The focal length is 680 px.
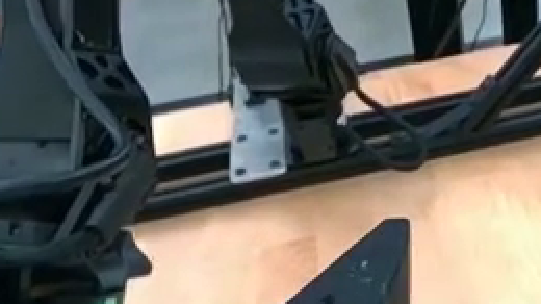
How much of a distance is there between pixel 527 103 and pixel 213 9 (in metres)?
2.64

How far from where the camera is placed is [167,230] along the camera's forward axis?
622mm

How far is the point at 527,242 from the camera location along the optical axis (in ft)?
1.62

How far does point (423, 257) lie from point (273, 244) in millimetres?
127

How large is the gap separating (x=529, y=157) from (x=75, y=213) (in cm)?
41.0

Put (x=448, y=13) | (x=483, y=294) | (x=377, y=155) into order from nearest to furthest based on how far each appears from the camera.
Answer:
(x=483, y=294) → (x=377, y=155) → (x=448, y=13)

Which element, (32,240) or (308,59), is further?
(308,59)

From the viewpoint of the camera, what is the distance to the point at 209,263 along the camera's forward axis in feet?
1.88

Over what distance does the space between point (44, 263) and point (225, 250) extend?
28.9 cm

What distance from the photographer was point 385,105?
69.7 cm

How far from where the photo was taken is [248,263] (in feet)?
1.84

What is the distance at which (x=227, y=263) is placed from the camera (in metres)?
0.57

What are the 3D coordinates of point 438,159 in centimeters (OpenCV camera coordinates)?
(15.3, 0.7, 60.5)

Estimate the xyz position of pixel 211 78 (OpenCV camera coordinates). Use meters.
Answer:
(-0.207, -0.277, 2.627)

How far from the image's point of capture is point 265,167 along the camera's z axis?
0.62 metres

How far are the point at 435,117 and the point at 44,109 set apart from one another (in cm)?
40.3

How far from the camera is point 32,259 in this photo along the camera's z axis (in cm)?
29.4

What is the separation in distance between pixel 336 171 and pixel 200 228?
0.416ft

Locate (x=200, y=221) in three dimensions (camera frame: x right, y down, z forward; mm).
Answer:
(-57, 61, 622)

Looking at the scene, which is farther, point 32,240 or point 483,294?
point 483,294

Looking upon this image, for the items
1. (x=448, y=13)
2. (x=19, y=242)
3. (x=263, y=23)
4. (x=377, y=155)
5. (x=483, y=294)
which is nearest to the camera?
(x=19, y=242)

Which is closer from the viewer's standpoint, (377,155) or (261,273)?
(261,273)

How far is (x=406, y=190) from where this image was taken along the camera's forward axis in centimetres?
58.3
